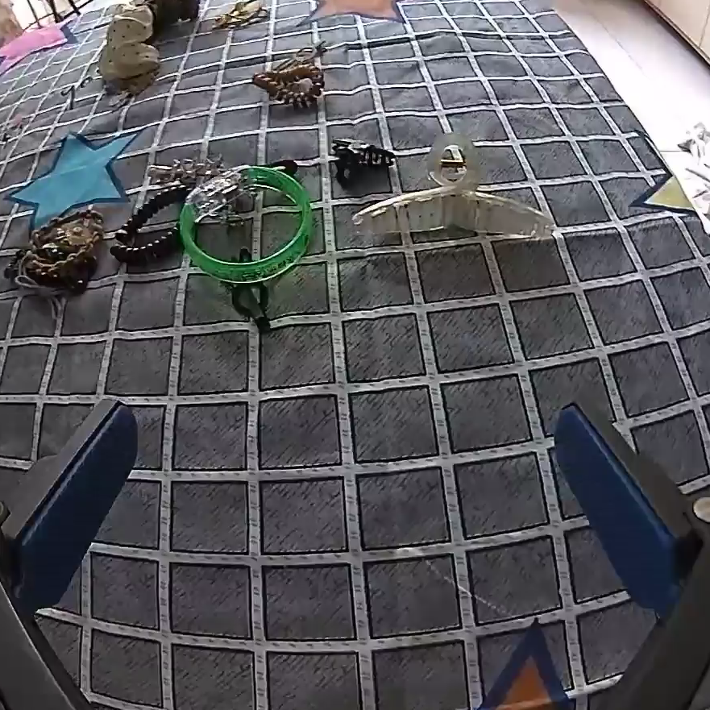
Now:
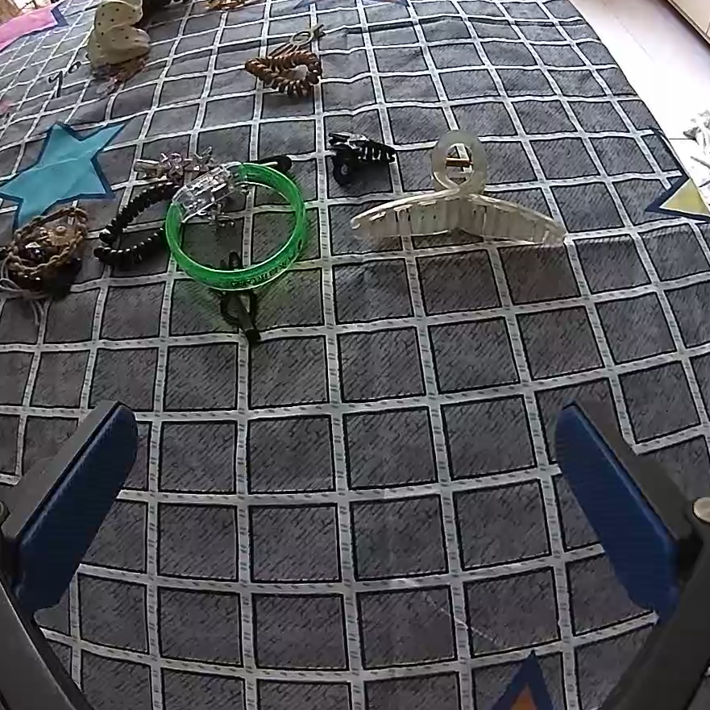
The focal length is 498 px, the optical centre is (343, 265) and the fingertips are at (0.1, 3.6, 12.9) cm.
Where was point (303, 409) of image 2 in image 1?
[310, 389]
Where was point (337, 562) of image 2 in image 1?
[344, 532]
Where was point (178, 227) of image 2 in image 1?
[191, 226]
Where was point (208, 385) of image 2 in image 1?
[220, 370]
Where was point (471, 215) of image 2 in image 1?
[466, 211]
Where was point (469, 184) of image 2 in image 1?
[463, 182]
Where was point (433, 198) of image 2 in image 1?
[430, 195]
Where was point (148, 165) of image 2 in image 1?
[161, 171]
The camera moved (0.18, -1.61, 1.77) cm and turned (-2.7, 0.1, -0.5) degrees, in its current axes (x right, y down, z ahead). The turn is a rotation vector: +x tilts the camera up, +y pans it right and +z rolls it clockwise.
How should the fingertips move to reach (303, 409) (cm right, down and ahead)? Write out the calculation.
In image 1: (310, 389)
Lens distortion: small
Corrected for the turn = (310, 389) rotated by (2.7, -0.1, 0.5) degrees = (309, 364)
Parallax in y = 364 − 409 = -45 px
Pixels from centre = 364 − 265 = 99 px
Depth = (focal length × move down − pixels from centre × move ahead) ÷ parallax = (498 × (-1.61) − 99 × 1.77) ÷ (-45) = (-801.78 − 175.23) ÷ (-45) = -977.01 ÷ (-45) = 21.7 cm
Right of the camera ≈ -1.8 cm
Down from the camera ≈ 6.5 cm
From the fingertips = (right, down, depth) − fingertips = (-1.8, 6.5, 21.7) − (0.1, 3.6, 12.9) = (-1.9, 2.9, 8.8) cm
Between the fingers? no
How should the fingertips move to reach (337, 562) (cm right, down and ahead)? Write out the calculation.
In image 1: (344, 532)
Lens distortion: too large to triangulate
Depth ≈ 17.6 cm
Right of the camera ≈ -0.2 cm
Down from the camera ≈ 12.0 cm
From the fingertips = (right, down, depth) − fingertips = (-0.2, 12.0, 17.6) − (0.1, 3.6, 12.9) = (-0.3, 8.4, 4.7) cm
Between the fingers? no
